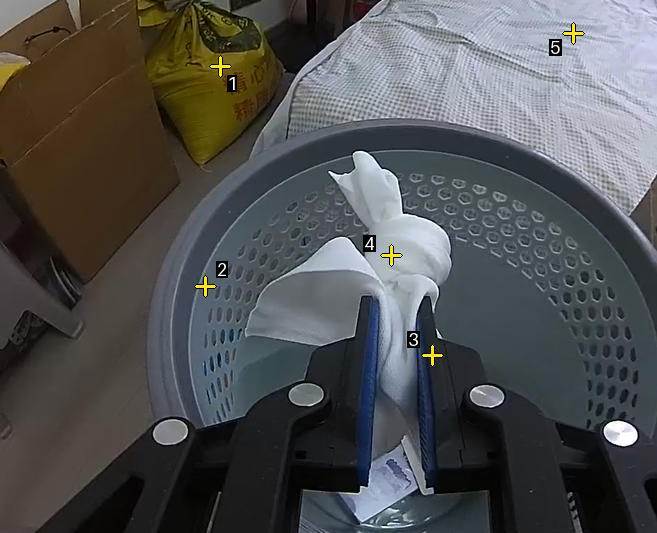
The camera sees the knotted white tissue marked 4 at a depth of 140mm.
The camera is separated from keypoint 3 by 94mm.
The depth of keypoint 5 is 593mm.
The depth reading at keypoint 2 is 206mm.
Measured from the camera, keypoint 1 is 1046mm away.
